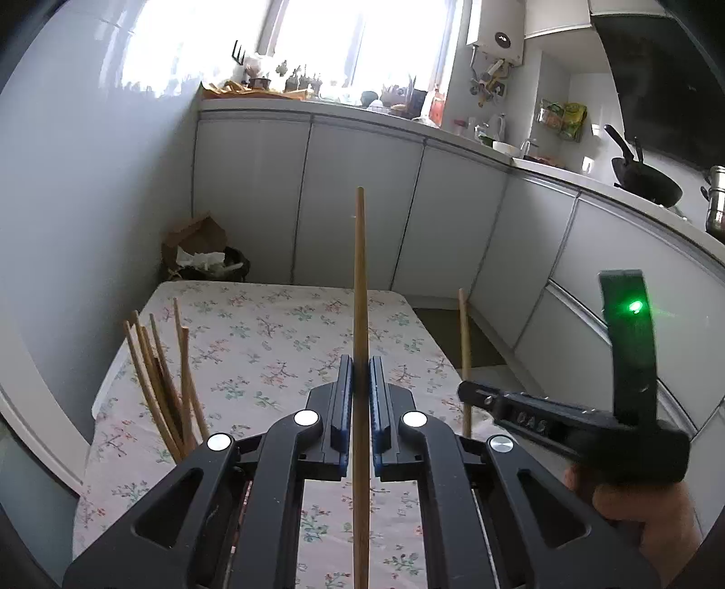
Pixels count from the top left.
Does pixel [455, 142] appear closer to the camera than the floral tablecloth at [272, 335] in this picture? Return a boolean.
False

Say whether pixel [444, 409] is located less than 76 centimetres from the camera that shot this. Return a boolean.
True

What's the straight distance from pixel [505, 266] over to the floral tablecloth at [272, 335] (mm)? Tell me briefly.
Taking depth into account, pixel [505, 266] and the floral tablecloth at [272, 335] are 943 millimetres apart.

